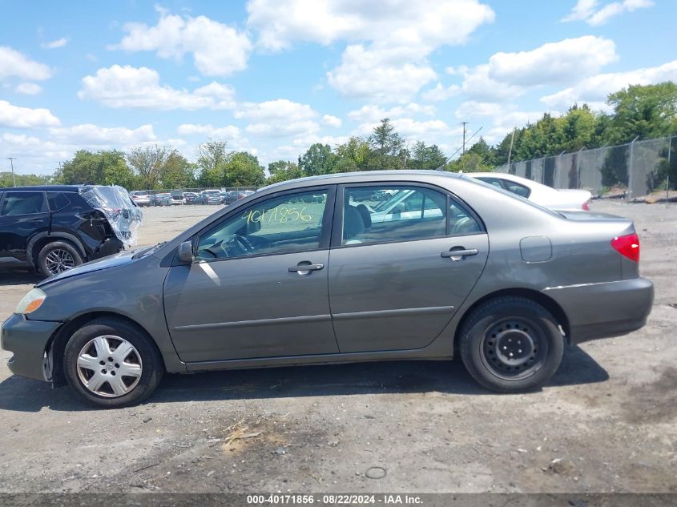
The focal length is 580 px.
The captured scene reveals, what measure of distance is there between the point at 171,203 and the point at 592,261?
58.8 metres

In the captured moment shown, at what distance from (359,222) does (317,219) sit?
0.33 metres

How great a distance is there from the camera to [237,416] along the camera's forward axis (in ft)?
14.0

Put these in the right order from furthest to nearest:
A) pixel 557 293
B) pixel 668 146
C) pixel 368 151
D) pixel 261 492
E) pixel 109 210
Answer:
1. pixel 368 151
2. pixel 668 146
3. pixel 109 210
4. pixel 557 293
5. pixel 261 492

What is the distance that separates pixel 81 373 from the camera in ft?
14.9

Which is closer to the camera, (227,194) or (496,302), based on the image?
(496,302)

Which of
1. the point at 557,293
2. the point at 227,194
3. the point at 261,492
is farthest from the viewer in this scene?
the point at 227,194

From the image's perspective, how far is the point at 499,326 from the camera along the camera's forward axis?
4340 millimetres

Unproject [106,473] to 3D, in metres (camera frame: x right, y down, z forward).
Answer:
(-1.42, 1.35, 3.57)

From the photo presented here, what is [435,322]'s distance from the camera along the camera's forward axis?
4.34m

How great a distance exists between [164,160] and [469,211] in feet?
261

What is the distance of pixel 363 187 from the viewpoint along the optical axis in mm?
4566

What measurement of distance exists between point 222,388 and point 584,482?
2866 millimetres

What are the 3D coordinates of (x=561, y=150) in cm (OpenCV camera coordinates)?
(1902, -883, 4969)

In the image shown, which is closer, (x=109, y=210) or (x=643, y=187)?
(x=109, y=210)

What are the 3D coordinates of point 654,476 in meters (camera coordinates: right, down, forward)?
(1.74, 1.22, 3.20)

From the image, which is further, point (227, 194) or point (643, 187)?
point (227, 194)

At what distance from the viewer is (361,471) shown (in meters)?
3.40

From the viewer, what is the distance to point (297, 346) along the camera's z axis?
4.43m

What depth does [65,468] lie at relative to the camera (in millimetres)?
3682

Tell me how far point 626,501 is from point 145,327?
337 centimetres

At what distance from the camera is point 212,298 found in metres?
4.37

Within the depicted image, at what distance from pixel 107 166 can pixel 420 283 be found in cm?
7272
